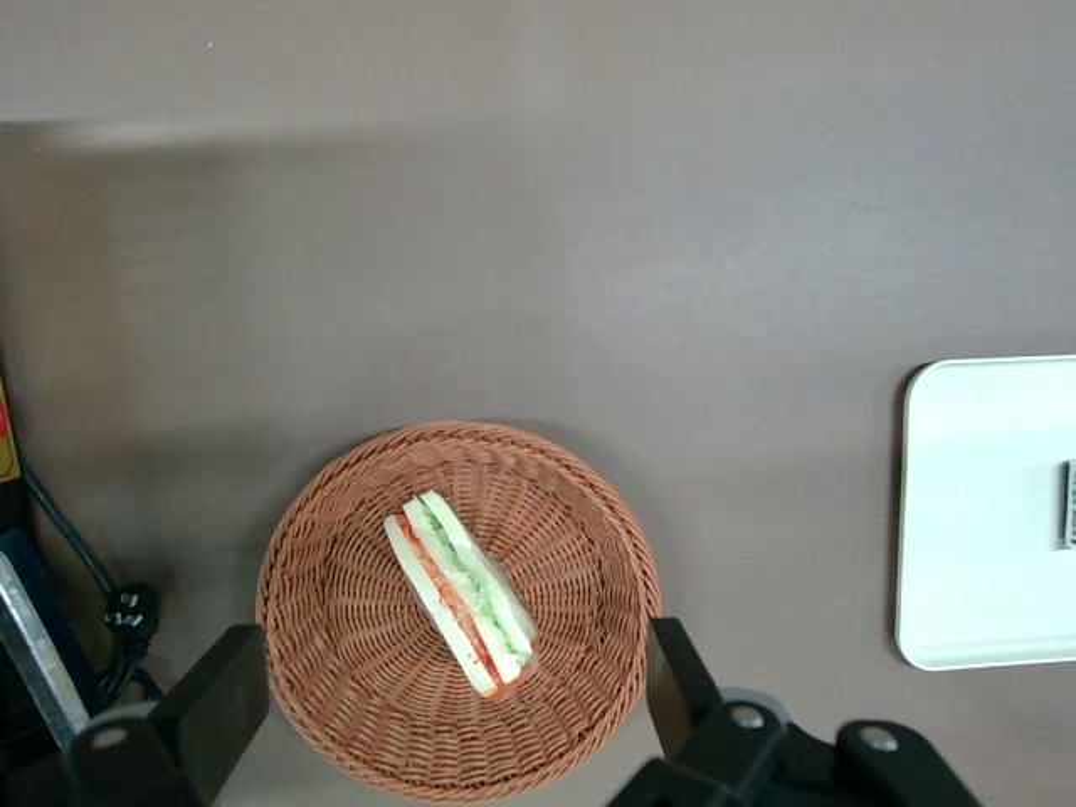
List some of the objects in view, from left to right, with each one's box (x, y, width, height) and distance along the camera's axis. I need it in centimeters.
1. brown wicker basket: [257, 422, 404, 380]; 51.7 cm
2. sandwich: [383, 491, 153, 208]; 42.1 cm
3. white tray: [896, 356, 180, 315]; 55.5 cm

